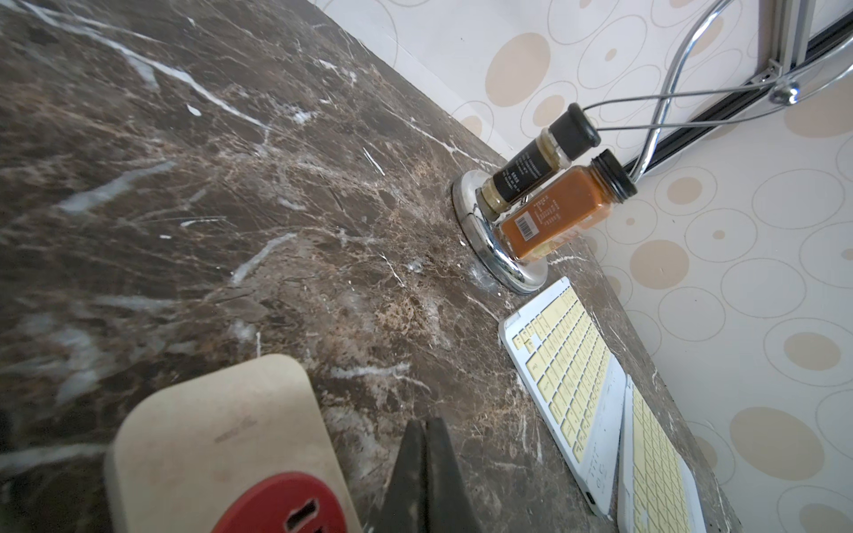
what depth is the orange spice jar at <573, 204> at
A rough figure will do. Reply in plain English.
Measured from the camera, the orange spice jar at <573, 204> is 0.25 m away.
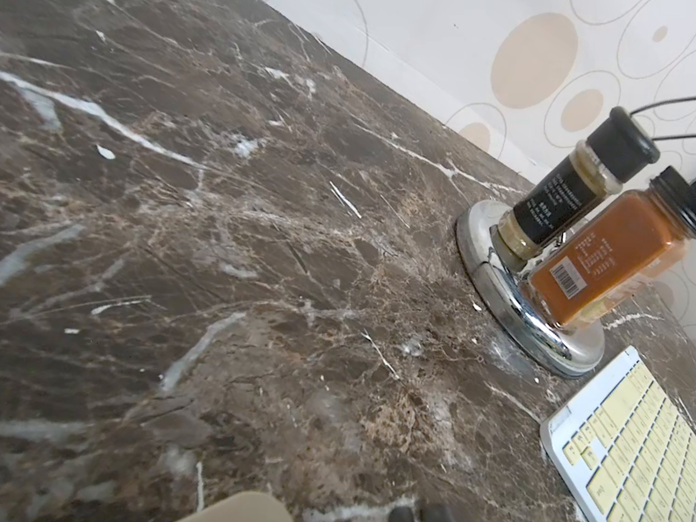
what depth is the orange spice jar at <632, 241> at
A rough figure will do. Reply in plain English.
Measured from the camera, the orange spice jar at <632, 241> is 0.27 m away.
